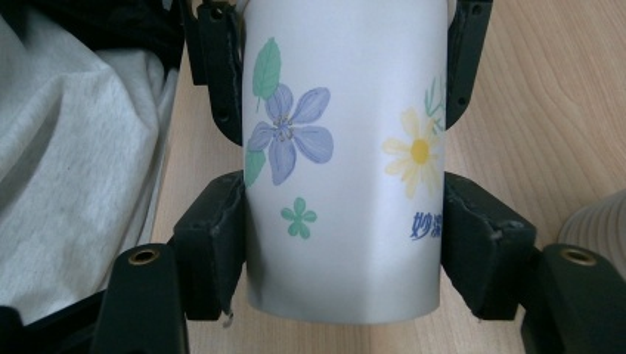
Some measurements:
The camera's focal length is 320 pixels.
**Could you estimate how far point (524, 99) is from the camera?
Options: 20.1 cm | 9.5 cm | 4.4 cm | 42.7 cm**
20.1 cm

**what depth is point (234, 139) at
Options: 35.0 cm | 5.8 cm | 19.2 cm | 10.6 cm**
10.6 cm

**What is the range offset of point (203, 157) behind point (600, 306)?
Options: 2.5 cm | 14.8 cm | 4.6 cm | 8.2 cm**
14.8 cm

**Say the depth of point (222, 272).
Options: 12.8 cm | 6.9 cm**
6.9 cm

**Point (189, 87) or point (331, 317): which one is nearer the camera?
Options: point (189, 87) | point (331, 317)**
point (331, 317)

